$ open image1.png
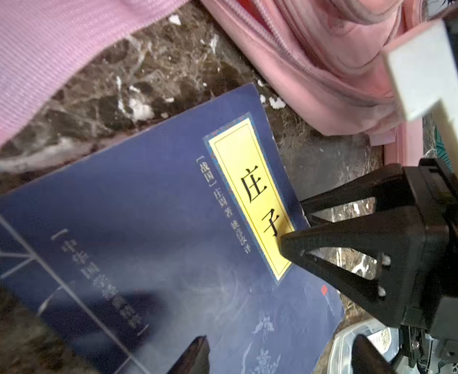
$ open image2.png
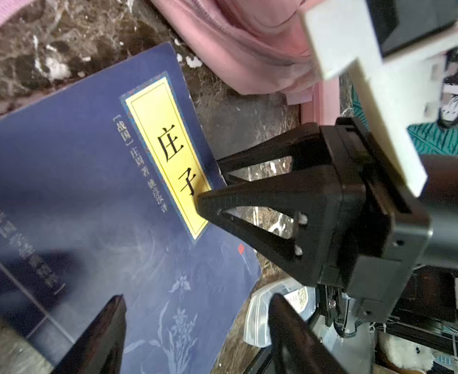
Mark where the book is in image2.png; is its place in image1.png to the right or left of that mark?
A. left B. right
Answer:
B
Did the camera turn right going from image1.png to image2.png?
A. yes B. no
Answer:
A
